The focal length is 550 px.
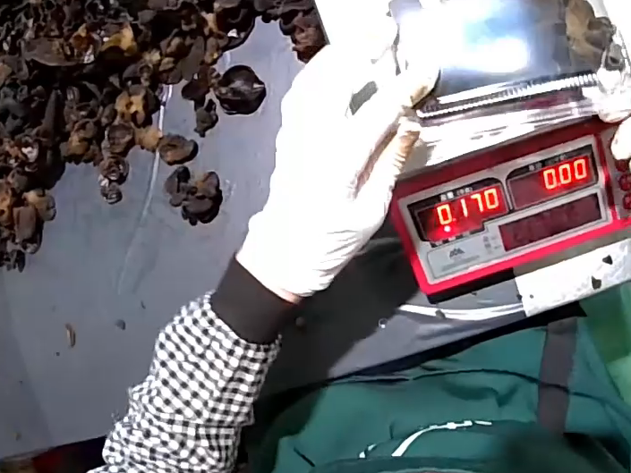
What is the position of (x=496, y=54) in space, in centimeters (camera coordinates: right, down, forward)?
(10.7, -11.2, 30.7)

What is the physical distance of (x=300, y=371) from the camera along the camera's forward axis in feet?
1.64

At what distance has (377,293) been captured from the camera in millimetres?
477

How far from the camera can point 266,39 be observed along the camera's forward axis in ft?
1.70

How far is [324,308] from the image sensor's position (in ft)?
1.61

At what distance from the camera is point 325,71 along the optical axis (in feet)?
1.05

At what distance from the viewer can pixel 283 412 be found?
506 mm

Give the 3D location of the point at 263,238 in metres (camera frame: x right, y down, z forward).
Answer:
(-0.034, 0.001, 0.353)

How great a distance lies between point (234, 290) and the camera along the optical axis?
1.182 ft

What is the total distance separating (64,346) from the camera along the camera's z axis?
1.855 feet

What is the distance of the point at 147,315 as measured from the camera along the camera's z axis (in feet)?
1.79
